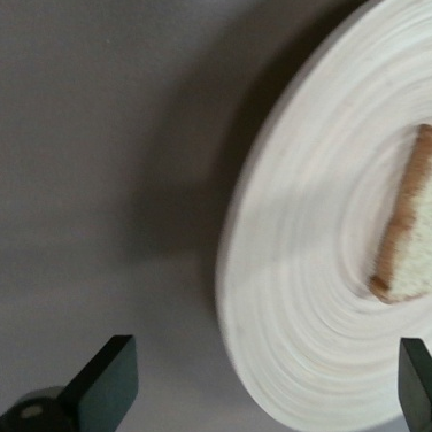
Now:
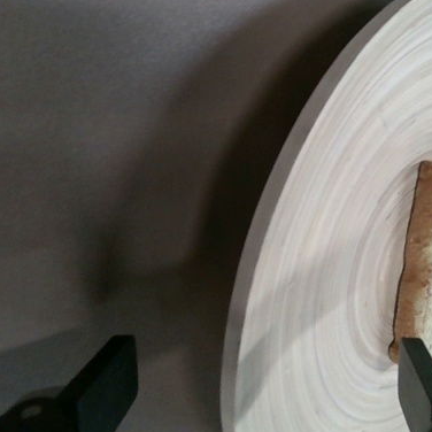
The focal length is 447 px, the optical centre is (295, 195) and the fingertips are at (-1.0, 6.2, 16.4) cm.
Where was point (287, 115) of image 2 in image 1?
[302, 57]
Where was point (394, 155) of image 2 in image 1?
[396, 112]
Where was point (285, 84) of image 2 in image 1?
[312, 36]
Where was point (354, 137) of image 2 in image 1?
[357, 87]
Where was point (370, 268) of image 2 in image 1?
[361, 205]
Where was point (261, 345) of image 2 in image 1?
[251, 246]
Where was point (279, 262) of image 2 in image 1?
[276, 176]
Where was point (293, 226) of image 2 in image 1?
[291, 148]
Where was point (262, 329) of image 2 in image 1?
[254, 232]
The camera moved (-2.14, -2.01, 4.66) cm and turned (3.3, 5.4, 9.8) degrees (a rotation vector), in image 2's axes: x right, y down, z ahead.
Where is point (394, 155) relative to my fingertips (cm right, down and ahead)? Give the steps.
Match in image 1: (396, 112)
Lens distortion: small
With the camera's turn undone = (396, 112) rotated by (-3.3, -5.4, -9.8) degrees = (339, 127)
Parallax in x = 339 - 394 = -55 px
Pixels from centre = 339 - 295 = 44 px
Depth = (focal length × move right - pixels from centre × move ahead) / parallax = (447 × (-2.14) - 44 × 4.66) / (-55) = (-956.58 - 205.04) / (-55) = -1161.62 / (-55) = 21.1 cm
Right of the camera = (x - centre x) × depth / focal length = (394 - 295) × 21.1 / 447 = 4.7 cm
Down from the camera = (y - centre y) × depth / focal length = (155 - 195) × 21.1 / 447 = -1.9 cm
From the fingertips = (right, down, depth) - fingertips = (4.7, -1.9, 21.1) - (-1.0, 6.2, 16.4) = (5.7, -8.1, 4.7) cm
Is that point where the fingertips would close? no
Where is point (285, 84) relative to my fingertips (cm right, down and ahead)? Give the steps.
Match in image 1: (312, 36)
Lens distortion: small
With the camera's turn undone = (312, 36) rotated by (-3.3, -5.4, -9.8) degrees = (245, 67)
Parallax in x = 245 - 285 = -40 px
Pixels from centre = 245 - 295 = -50 px
Depth = (focal length × move right - pixels from centre × move ahead) / parallax = (447 × (-2.14) - (-50) × 4.66) / (-40) = (-956.58 - (-233)) / (-40) = -723.58 / (-40) = 18.1 cm
Right of the camera = (x - centre x) × depth / focal length = (285 - 295) × 18.1 / 447 = -0.4 cm
Down from the camera = (y - centre y) × depth / focal length = (84 - 195) × 18.1 / 447 = -4.5 cm
From the fingertips = (right, down, depth) - fingertips = (-0.4, -4.5, 18.1) - (-1.0, 6.2, 16.4) = (0.6, -10.7, 1.7) cm
Is that point where the fingertips would close? no
